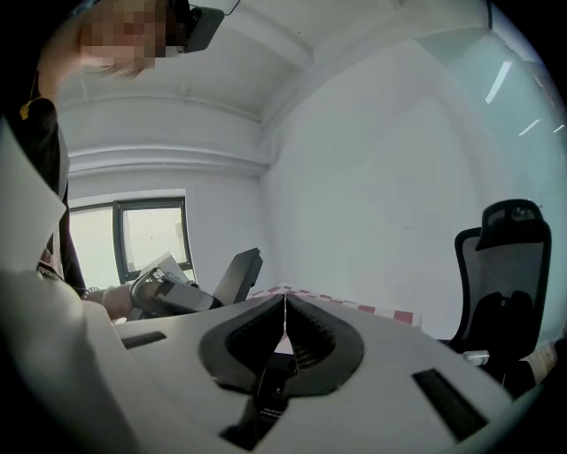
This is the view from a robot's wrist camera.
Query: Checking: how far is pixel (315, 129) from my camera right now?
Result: Roughly 1151mm
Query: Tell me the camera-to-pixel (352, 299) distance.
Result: Roughly 1048mm
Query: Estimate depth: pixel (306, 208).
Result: Roughly 1363mm
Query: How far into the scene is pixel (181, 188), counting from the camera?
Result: Roughly 1309mm
